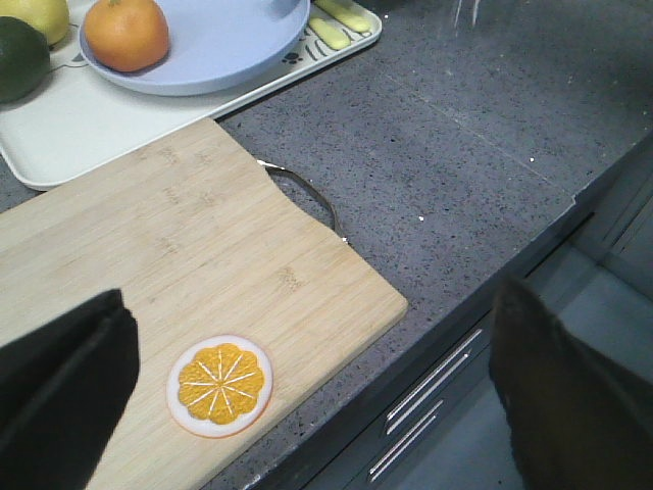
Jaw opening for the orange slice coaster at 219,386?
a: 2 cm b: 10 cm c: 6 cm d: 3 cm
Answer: c: 6 cm
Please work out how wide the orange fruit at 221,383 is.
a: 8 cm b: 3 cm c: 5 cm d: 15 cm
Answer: c: 5 cm
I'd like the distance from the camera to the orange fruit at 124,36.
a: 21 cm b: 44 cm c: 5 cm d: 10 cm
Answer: b: 44 cm
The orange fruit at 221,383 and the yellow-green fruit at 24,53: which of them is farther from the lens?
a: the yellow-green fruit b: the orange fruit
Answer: a: the yellow-green fruit
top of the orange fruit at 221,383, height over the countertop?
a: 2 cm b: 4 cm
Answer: a: 2 cm
